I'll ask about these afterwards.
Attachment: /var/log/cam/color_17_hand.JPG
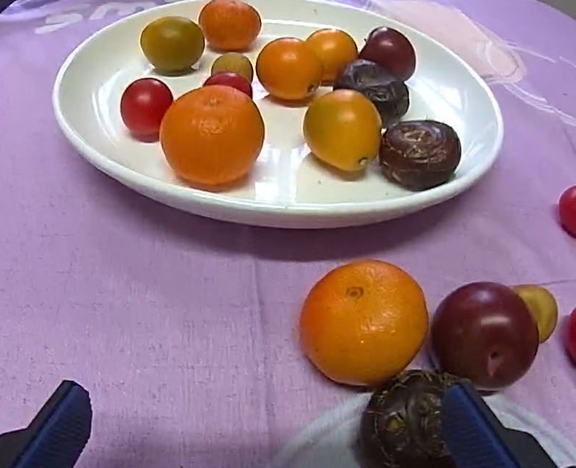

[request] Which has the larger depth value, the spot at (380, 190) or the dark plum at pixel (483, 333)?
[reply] The spot at (380, 190).
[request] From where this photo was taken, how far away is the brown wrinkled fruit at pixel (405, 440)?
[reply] Approximately 4.8 inches.
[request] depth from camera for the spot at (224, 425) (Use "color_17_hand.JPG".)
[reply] Approximately 5.4 inches.
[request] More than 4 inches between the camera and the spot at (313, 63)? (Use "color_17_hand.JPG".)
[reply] Yes.
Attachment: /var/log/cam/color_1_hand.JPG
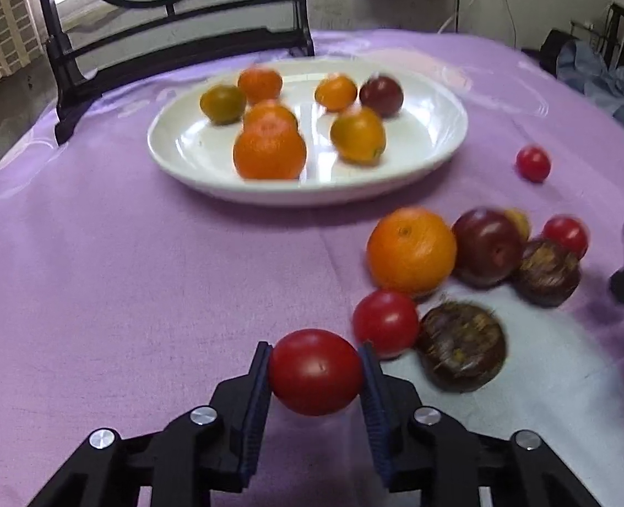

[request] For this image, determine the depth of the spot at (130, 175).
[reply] Approximately 9.8 inches.
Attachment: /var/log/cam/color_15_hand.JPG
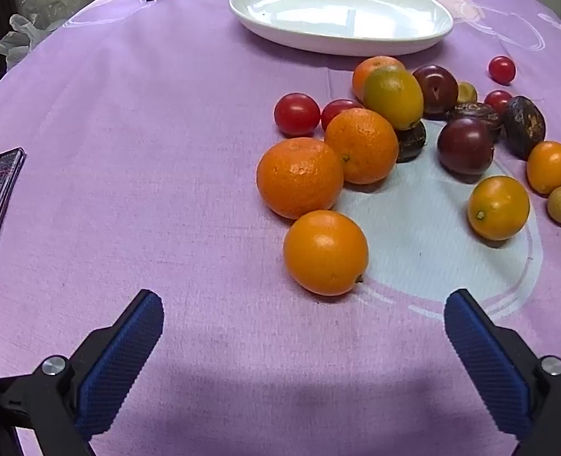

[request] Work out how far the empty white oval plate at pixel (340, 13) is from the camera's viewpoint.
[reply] Approximately 13.9 inches.
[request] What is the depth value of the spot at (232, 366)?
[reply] Approximately 5.7 inches.
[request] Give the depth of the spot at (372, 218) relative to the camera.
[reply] Approximately 7.4 inches.
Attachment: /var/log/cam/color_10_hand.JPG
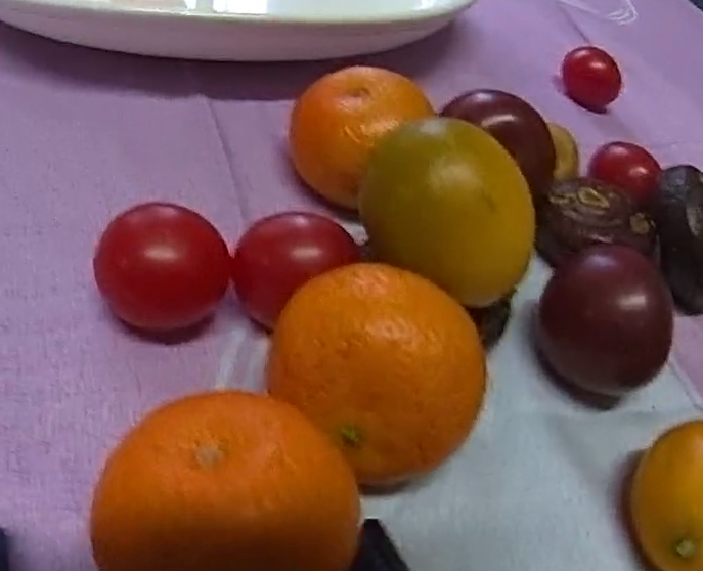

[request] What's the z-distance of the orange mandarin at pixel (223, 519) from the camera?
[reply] Approximately 3.3 inches.
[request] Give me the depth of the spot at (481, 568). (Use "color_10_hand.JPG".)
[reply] Approximately 4.9 inches.
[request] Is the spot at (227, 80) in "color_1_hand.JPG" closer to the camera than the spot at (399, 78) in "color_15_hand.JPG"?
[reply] No.
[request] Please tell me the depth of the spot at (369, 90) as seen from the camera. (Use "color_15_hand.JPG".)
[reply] Approximately 7.4 inches.
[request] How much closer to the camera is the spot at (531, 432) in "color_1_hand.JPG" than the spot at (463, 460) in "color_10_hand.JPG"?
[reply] 3.3 inches.
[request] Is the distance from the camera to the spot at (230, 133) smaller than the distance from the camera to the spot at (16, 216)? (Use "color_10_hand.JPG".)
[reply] No.
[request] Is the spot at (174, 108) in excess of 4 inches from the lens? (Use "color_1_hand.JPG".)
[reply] Yes.
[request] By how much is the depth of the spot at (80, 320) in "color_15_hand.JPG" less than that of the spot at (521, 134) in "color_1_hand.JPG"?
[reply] 4.8 inches.
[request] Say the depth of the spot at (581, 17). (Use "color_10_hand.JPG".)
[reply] Approximately 14.1 inches.
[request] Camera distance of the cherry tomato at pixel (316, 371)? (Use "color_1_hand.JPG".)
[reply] Approximately 3.8 inches.
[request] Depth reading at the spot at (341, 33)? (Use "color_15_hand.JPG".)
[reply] Approximately 12.5 inches.
